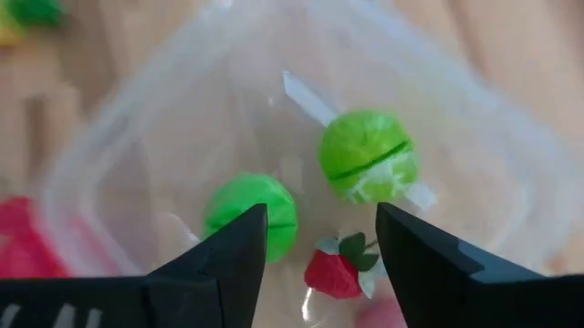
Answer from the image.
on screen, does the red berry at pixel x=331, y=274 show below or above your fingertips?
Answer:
below
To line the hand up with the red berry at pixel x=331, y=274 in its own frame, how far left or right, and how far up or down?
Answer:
right by 7mm and down by 51mm
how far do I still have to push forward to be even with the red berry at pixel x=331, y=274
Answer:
roughly 27mm
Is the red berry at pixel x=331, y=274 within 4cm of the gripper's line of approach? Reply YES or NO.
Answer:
NO
